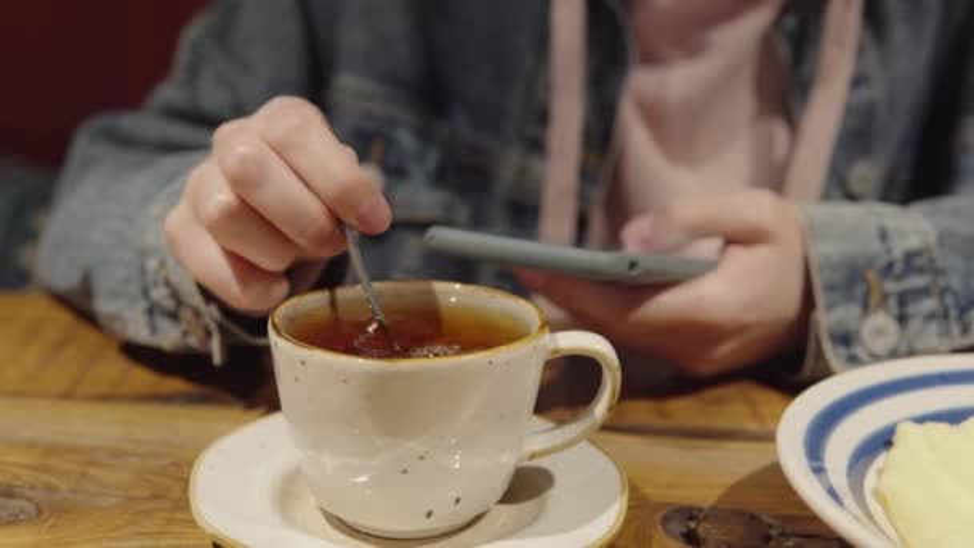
**Question:** Give me the range from the camera to the metal spoon. Use cm.
**Answer:** 59.2 cm

**Question:** Measure how far the white teacup at [423, 411] and the smartphone at [566, 258] are from each other. Use cm.
**Answer:** 14.4 cm

**Question:** Where along the depth axis is the white teacup, counting from the camera (cm)?
**Answer:** 53.3 cm

